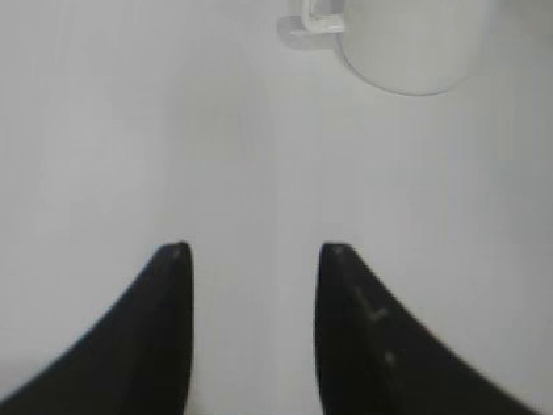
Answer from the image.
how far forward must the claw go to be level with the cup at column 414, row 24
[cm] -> 25.8 cm
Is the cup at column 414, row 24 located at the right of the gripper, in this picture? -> yes
